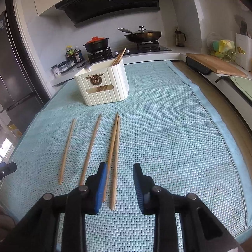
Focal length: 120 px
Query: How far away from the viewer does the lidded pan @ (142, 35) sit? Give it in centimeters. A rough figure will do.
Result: approx. 72 cm
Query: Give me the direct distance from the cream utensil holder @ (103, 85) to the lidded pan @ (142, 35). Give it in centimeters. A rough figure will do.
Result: approx. 71 cm
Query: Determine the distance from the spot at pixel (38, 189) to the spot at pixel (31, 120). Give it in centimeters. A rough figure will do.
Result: approx. 128 cm
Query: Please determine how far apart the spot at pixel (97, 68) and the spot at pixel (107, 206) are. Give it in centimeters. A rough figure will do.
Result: approx. 47 cm
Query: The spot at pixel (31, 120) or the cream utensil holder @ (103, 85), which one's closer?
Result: the cream utensil holder @ (103, 85)
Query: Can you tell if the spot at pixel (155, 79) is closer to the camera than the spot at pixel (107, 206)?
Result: no
